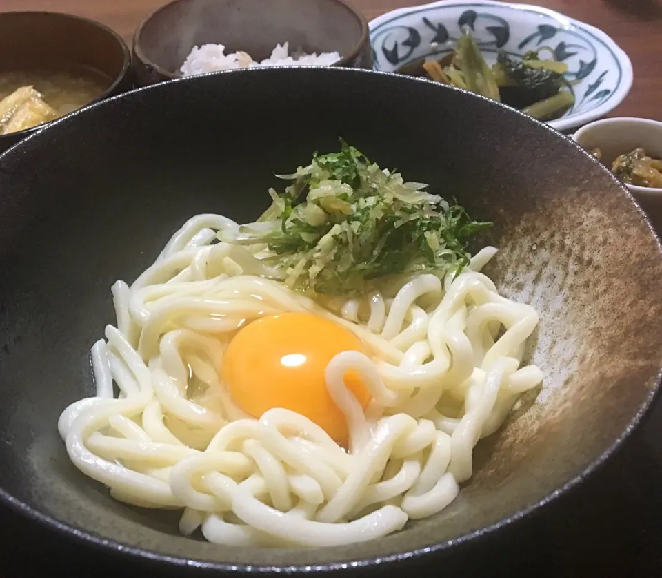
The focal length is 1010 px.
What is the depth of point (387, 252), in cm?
30.1
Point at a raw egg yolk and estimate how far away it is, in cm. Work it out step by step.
Pixel: (290, 368)
Endpoints: (228, 349), (369, 393)
Size in the image = √((369 − 228)² + (393 − 349)²) = 148 px
Physical size ≈ 4.1 cm
Depth = focal length × physical size / size in the image = 1010 × 4.1 / 148 = 28.0 cm
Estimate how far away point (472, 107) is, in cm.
31.6
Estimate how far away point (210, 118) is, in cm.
33.1
